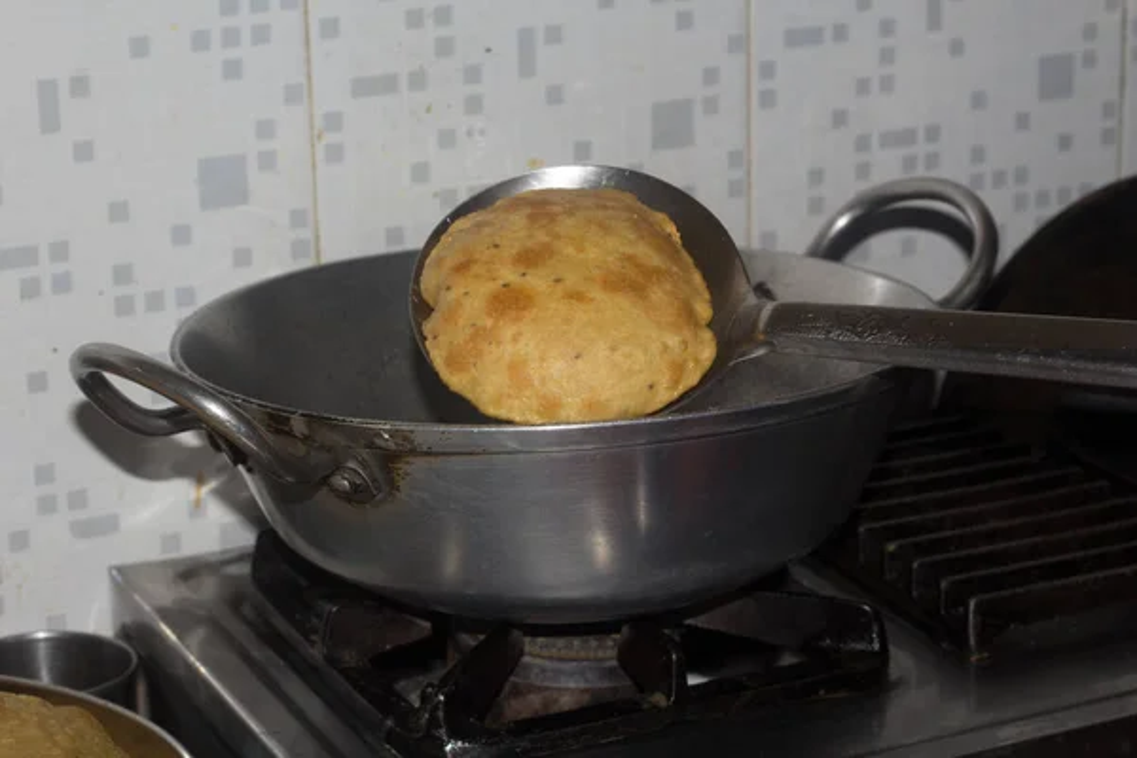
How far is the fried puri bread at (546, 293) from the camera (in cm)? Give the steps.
Edges: (418, 310), (712, 310)
True size ≈ 10.2 cm
Size in pixels = 712 − 418 = 294 px
Focal length ≈ 2590 px
Distance = focal length × true size ÷ size in pixels = 2590 × 10.2 ÷ 294 = 89.9 cm
